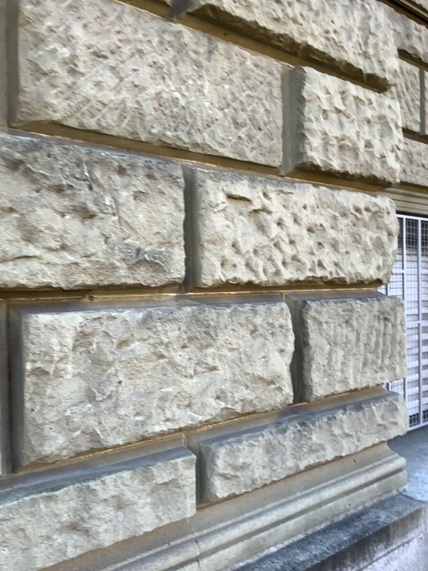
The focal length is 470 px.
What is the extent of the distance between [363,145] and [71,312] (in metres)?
1.64

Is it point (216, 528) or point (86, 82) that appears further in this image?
point (216, 528)

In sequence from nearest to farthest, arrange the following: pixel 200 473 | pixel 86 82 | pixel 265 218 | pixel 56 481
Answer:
pixel 56 481, pixel 86 82, pixel 200 473, pixel 265 218

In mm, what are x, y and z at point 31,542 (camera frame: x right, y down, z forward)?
(-506, 730, 1310)

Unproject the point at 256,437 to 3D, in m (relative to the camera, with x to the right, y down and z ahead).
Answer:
(0.17, 0.61, 1.81)

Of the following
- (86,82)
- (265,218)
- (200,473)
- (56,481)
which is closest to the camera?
(56,481)

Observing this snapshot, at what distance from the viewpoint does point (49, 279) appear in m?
1.36

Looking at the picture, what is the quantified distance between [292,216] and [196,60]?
719 mm

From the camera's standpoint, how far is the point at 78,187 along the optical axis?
55.6 inches

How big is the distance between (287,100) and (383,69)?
796 millimetres

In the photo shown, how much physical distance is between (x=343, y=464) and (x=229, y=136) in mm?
1578

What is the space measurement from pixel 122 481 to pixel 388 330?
1.52m

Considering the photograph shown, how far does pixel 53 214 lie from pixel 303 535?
5.28 feet

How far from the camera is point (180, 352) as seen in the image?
5.33ft

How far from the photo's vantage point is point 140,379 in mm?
1533

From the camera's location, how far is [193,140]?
1774mm

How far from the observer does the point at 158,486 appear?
1.55 meters

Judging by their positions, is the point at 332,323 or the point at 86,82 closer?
the point at 86,82

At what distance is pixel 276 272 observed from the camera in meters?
1.94

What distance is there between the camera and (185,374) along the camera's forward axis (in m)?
1.64

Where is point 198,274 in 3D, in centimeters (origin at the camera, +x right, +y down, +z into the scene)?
(-5, -2, 172)

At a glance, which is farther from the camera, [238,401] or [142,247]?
[238,401]

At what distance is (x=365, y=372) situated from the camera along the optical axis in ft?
7.48
